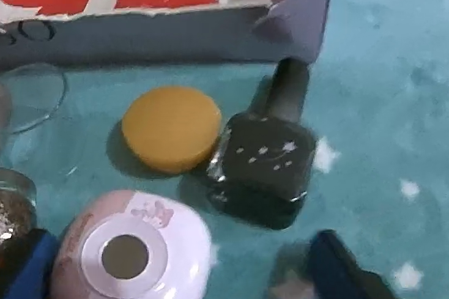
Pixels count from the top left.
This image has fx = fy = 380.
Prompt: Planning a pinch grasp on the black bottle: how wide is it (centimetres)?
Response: 3.3 centimeters.

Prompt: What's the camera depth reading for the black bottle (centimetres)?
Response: 12.2 centimeters.

